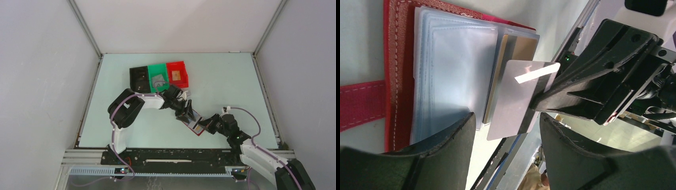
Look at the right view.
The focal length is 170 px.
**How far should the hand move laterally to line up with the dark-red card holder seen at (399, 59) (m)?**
For the dark-red card holder seen at (399, 59): 0.050 m to the left.

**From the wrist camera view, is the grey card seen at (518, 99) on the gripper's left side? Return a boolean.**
false

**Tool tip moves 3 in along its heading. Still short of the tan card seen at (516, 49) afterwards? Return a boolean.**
false

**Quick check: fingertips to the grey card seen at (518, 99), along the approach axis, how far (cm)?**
1.3 cm from the fingertips.

